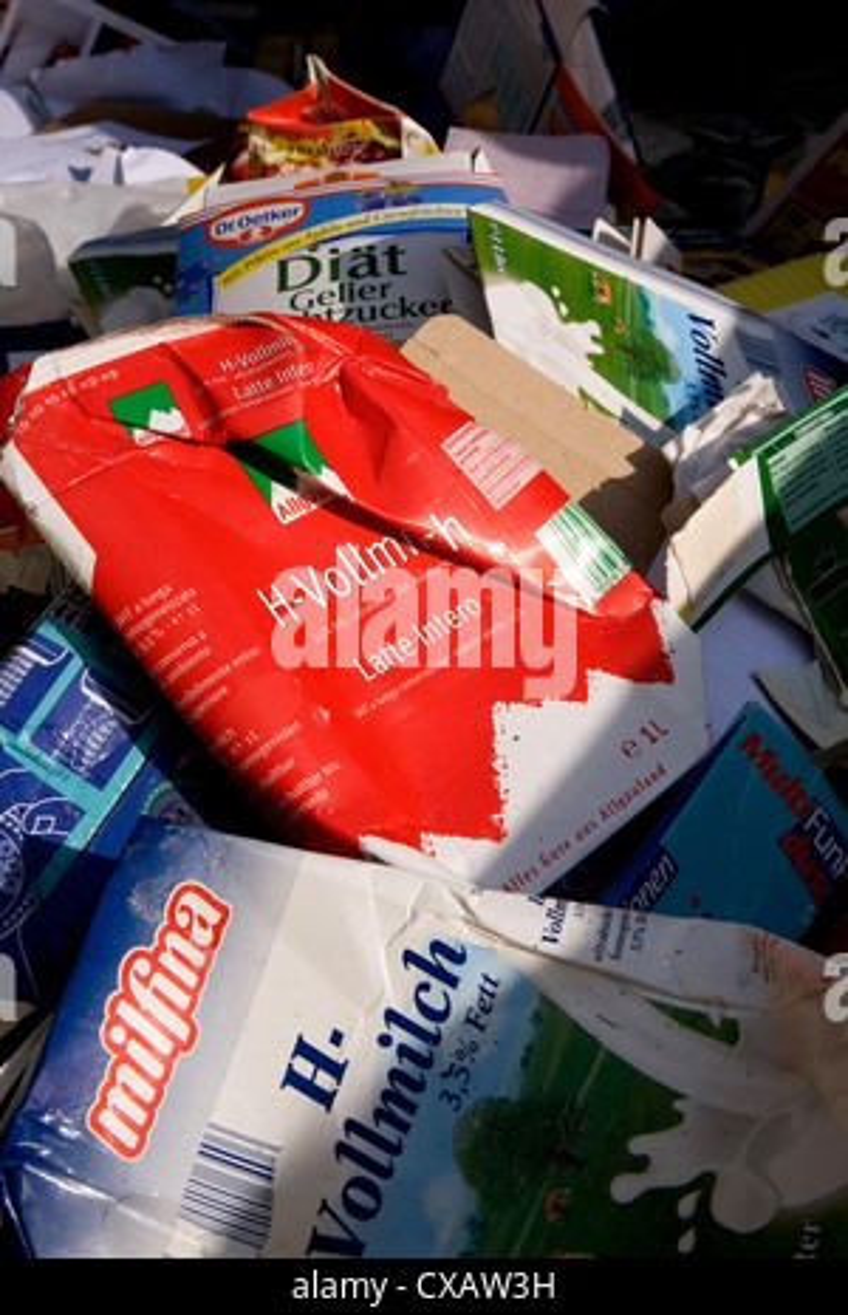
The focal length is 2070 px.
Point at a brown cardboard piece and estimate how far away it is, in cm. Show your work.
Position in the image: (552, 431)
Opposite edges: (425, 326), (665, 530)
Size in the image = sqrt((665 - 425)**2 + (530 - 326)**2) = 315 px
Actual size ~ 10.0 cm
Depth = focal length * actual size / size in the image = 2070 * 10.0 / 315 = 65.7 cm
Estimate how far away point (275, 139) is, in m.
0.793
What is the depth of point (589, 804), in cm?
57.5
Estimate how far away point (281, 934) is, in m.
0.513
